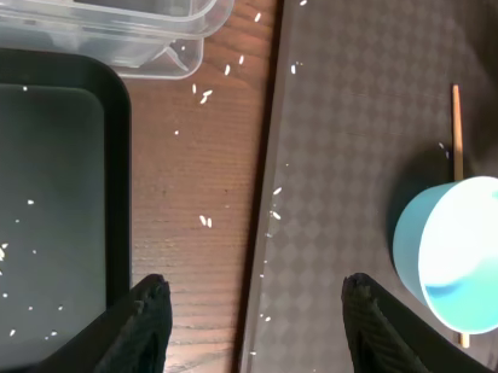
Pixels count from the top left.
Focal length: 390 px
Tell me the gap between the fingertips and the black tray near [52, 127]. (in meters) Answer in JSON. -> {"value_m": 0.174}
